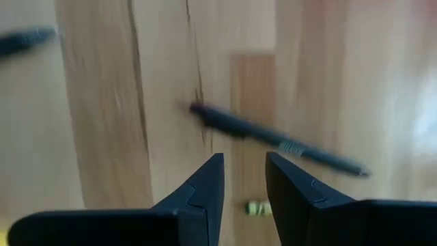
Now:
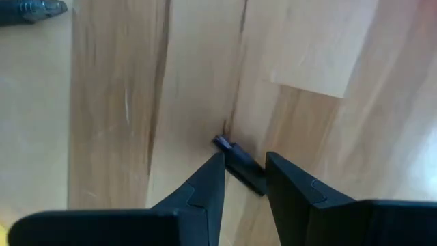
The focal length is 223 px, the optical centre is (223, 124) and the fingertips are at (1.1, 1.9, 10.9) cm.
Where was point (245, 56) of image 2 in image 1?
[197, 38]
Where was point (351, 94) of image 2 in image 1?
[279, 46]
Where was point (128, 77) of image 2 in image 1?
[114, 77]
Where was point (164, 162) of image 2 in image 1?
[158, 137]
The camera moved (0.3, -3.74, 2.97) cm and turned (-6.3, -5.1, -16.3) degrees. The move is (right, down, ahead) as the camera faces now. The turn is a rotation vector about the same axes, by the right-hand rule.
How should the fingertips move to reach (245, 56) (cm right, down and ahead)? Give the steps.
Match in image 1: (197, 38)
Lens distortion: small
Without the rotation = (197, 38) rotated by (6.3, 5.1, 16.3) degrees = (246, 8)
Disparity in y = 8 − 56 = -48 px
Pixels from centre = 8 − 124 = -116 px
Depth = (focal length × move down − pixels from centre × move ahead) / disparity = (223 × (-3.74) − (-116) × 2.97) / (-48) = (-834.02 − (-344.52)) / (-48) = -489.5 / (-48) = 10.2 cm
Right of the camera = (x − centre x) × depth / focal length = (245 − 223) × 10.2 / 223 = 1.0 cm
Down from the camera = (y − centre y) × depth / focal length = (56 − 124) × 10.2 / 223 = -3.1 cm
From the fingertips = (right, down, depth) − fingertips = (1.0, -3.1, 10.2) − (1.1, 1.9, 10.9) = (-0.1, -5.0, -0.7) cm
Between the fingers? no
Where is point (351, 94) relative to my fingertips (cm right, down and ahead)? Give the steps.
Match in image 1: (279, 46)
Lens distortion: small
Without the rotation = (279, 46) rotated by (6.3, 5.1, 16.3) degrees = (328, 38)
Disparity in y = 38 − 94 = -56 px
Pixels from centre = 38 − 124 = -86 px
Depth = (focal length × move down − pixels from centre × move ahead) / disparity = (223 × (-3.74) − (-86) × 2.97) / (-56) = (-834.02 − (-255.42)) / (-56) = -578.6 / (-56) = 10.3 cm
Right of the camera = (x − centre x) × depth / focal length = (351 − 223) × 10.3 / 223 = 5.9 cm
Down from the camera = (y − centre y) × depth / focal length = (94 − 124) × 10.3 / 223 = -1.4 cm
From the fingertips = (right, down, depth) − fingertips = (5.9, -1.4, 10.3) − (1.1, 1.9, 10.9) = (4.8, -3.3, -0.6) cm
Between the fingers? no
